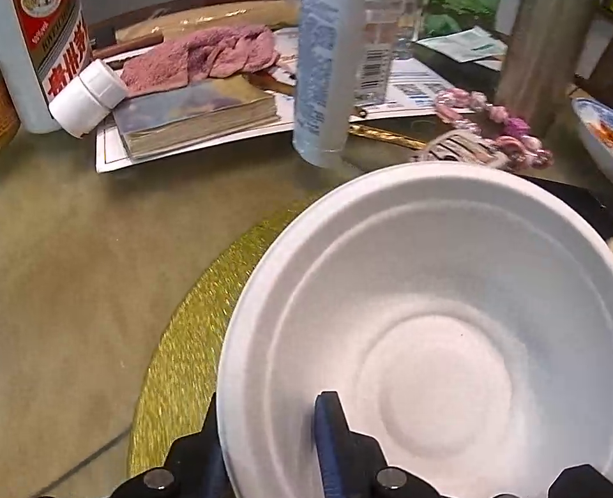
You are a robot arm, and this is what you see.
**Question:** Which of the surface at (478, 329) or the surface at (578, 447) is the shorter distance from the camera?
**Answer:** surface at (578, 447)

**Question:** Depth reading at the surface at (102, 449)? Report lengths in centimetres. A rough figure will do. Number only.
**Answer:** 15

**Question:** Q: distance between the surface at (438, 412) and the surface at (578, 447)? Report lengths in centimetres. A rough figure will do. Number only.
**Answer:** 5

**Question:** the depth at the surface at (560, 445)? Report lengths in centimetres. A rough figure will do. Number only.
**Answer:** 10

**Question:** Depth reading at the surface at (290, 431)? Report lengths in centimetres. A rough figure will do. Number only.
**Answer:** 10

**Question:** What's the depth of the surface at (438, 412) in this frame? Report lengths in centimetres. A rough figure will do. Number only.
**Answer:** 12

**Question:** Give me the depth of the surface at (414, 410). Report lengths in centimetres. A rough figure will do. Number only.
**Answer:** 12

**Question:** how far away is the surface at (560, 445) from the surface at (290, 431)
Report lengths in centimetres. A rough figure will do. Number only.
**Answer:** 9

